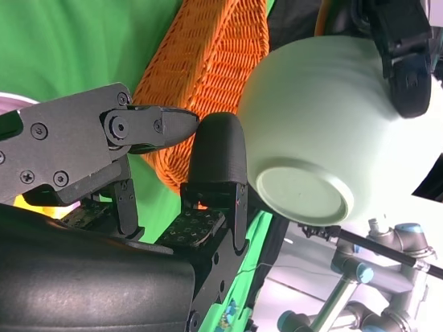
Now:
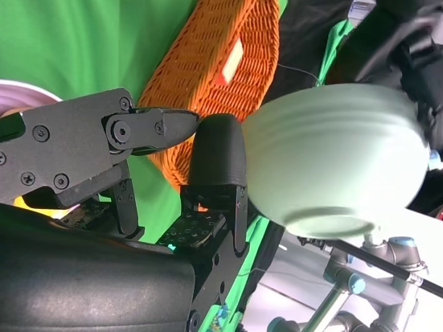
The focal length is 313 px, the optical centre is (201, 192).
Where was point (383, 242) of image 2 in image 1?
[390, 230]
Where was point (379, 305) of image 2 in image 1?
[389, 293]
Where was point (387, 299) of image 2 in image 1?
[396, 287]
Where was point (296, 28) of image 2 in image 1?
[287, 23]
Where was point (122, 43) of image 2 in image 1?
[108, 46]
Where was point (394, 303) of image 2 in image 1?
[404, 290]
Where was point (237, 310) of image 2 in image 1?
[246, 306]
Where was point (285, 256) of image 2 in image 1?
[291, 249]
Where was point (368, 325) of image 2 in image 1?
[379, 314]
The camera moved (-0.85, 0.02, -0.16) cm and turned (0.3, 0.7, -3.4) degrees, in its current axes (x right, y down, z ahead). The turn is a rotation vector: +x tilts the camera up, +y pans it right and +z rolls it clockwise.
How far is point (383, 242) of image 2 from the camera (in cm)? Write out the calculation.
Same point in image 1: (390, 230)
Lens distortion: small
Corrected for the turn = (390, 230) rotated by (-0.3, -0.7, 3.4) degrees = (382, 242)
Shift in x = 382 - 383 = -1 px, too small to triangulate
Depth by eye: about 147.0 cm
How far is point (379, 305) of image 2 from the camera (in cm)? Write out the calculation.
Same point in image 1: (389, 293)
Lens distortion: small
Corrected for the turn = (389, 293) rotated by (-0.3, -0.7, 3.4) degrees = (378, 305)
Shift in x = 378 - 379 = -1 px, too small to triangulate
Depth by eye: about 142.1 cm
